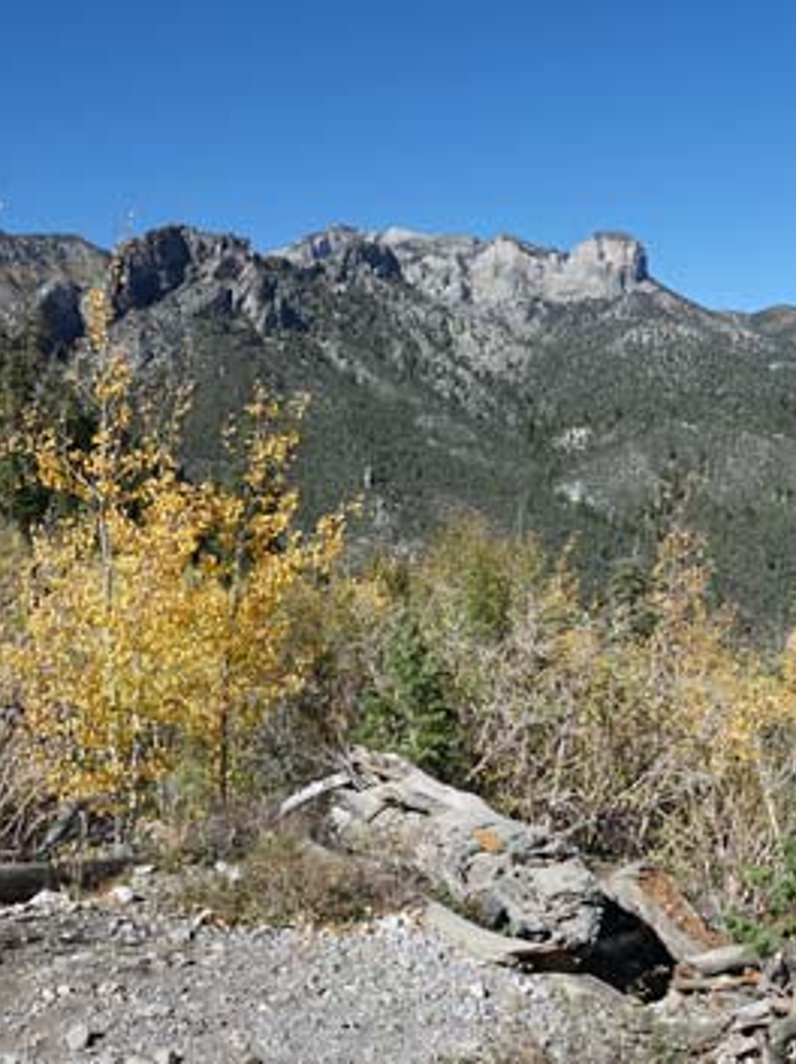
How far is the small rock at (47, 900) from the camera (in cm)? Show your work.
Edge pixels: (27, 906), (73, 900)
Actual span ≈ 27.4 cm
Span in the image = √((73 - 27)² + (906 - 900)²) = 46 px
Focal length ≈ 1000 px
Depth = focal length × actual span / span in the image = 1000 × 27.4 / 46 = 595.7 cm
